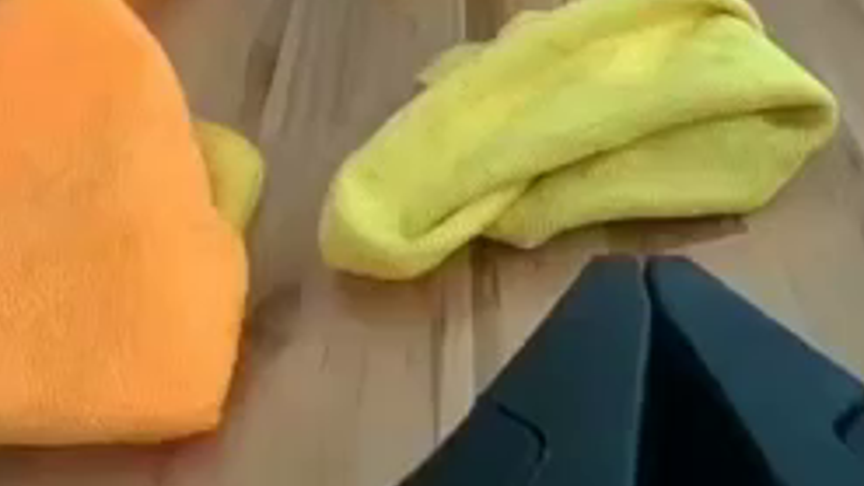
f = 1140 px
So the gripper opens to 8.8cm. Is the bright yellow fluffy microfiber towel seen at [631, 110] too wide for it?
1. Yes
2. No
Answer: 2
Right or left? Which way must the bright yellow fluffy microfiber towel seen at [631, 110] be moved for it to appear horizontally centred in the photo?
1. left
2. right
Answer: 1
